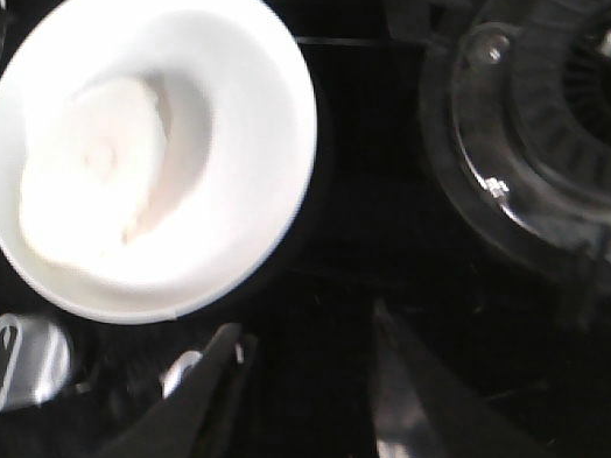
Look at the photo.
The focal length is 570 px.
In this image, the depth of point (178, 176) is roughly 30.4cm.
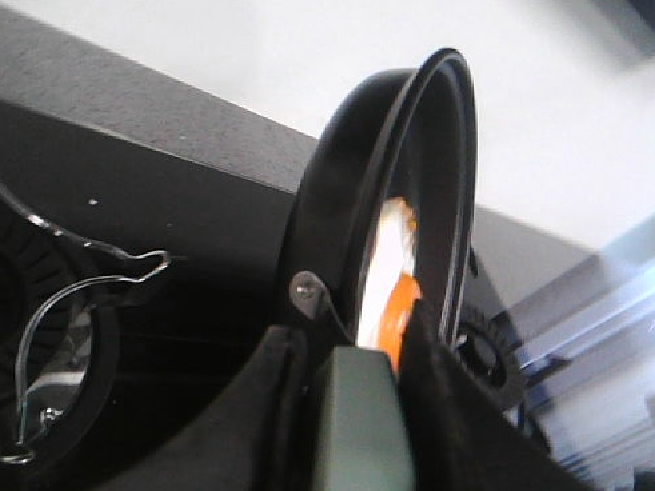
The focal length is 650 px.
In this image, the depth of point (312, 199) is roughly 15.9cm.
